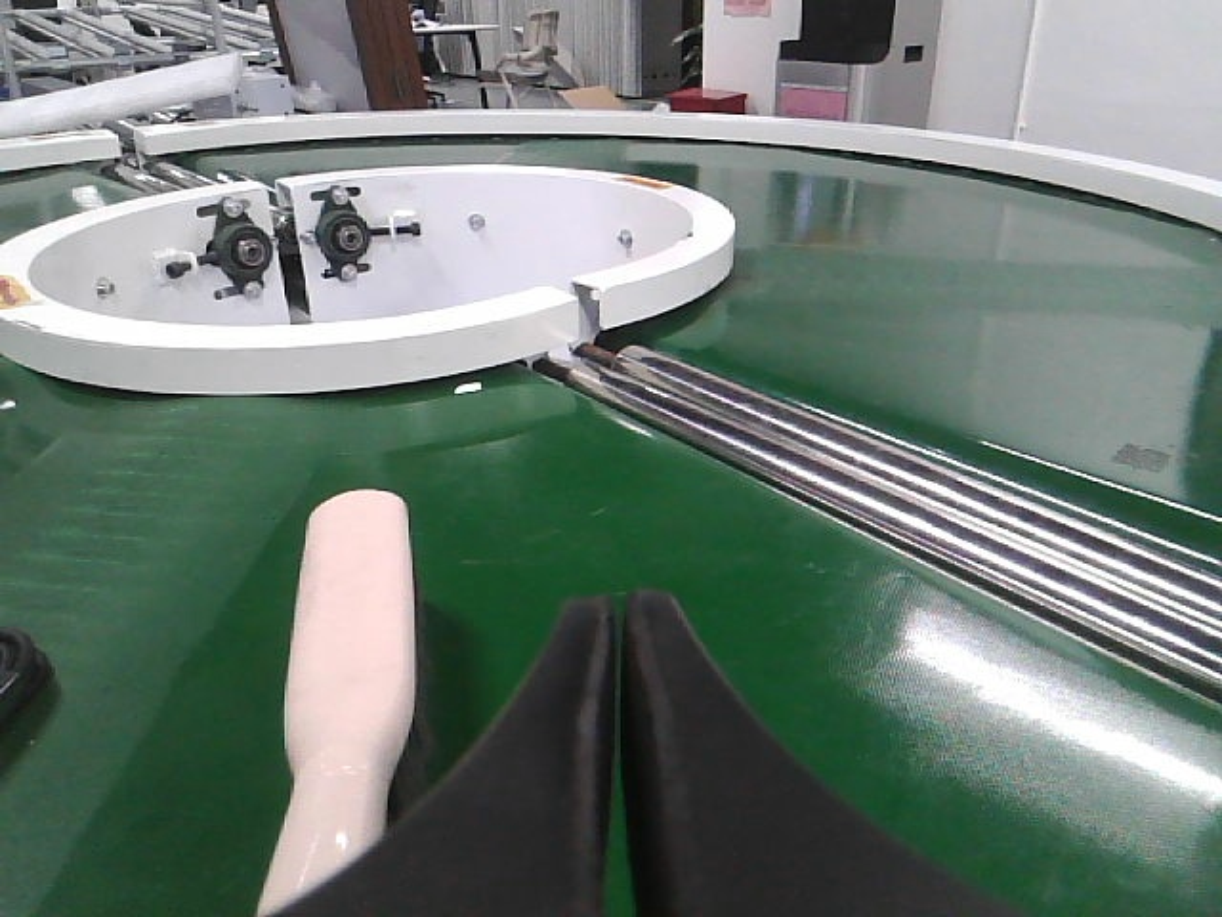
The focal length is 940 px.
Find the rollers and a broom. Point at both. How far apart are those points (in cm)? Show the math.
Rollers: pixel (860, 480), depth ≈ 49.5 cm
Broom: pixel (354, 652), depth ≈ 28.5 cm
Gap in the image plane ≈ 21.1 cm
Depth gap = 49.5 − 28.5 = 21.0 cm
Distance = √(gap in the image plane² + depth gap²) = √(21.1² + 21.0²) = 29.8 cm
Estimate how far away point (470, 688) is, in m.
0.35
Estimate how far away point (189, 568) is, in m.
0.43
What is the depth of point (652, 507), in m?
0.47
